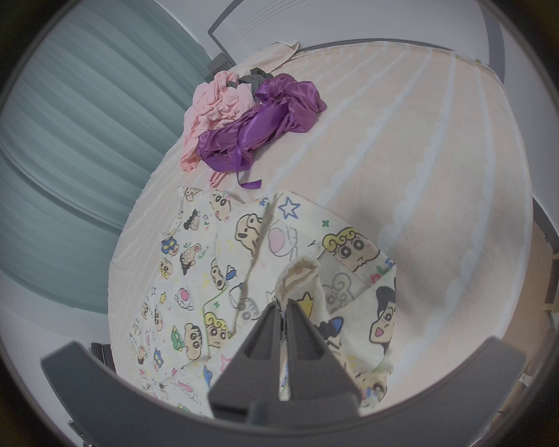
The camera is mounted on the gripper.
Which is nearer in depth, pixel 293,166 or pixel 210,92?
pixel 293,166
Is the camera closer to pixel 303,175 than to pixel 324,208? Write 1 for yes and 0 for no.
0
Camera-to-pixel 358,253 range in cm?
about 11.7 centimeters
